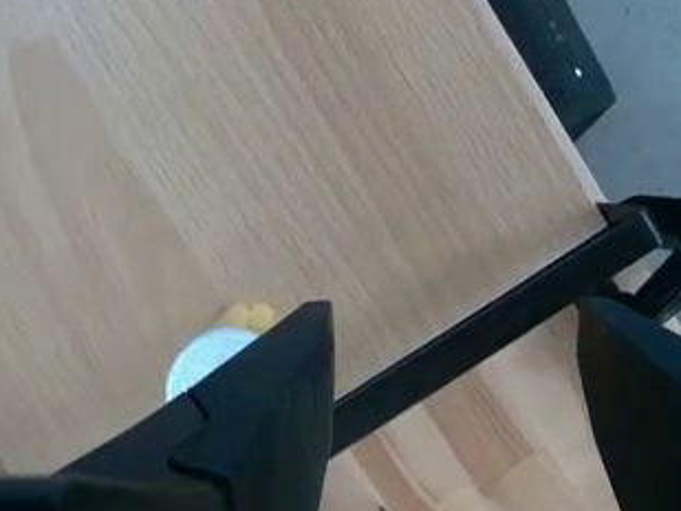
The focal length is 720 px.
| camera range to the surface at column 124, row 265 | 22.1 cm |
| camera range to the surface at column 29, row 186 | 21.7 cm |
| closer to viewer the surface at column 494, row 435 vs the surface at column 71, row 14 | The surface at column 71, row 14 |
| the surface at column 179, row 397 range from camera | 7.6 cm |
| the surface at column 435, row 470 observed depth | 38.9 cm |
| camera-to-surface at column 124, row 399 distance | 22.5 cm |
| estimated 3D distance, the surface at column 29, row 186 to the surface at column 124, row 399 | 7.0 cm |
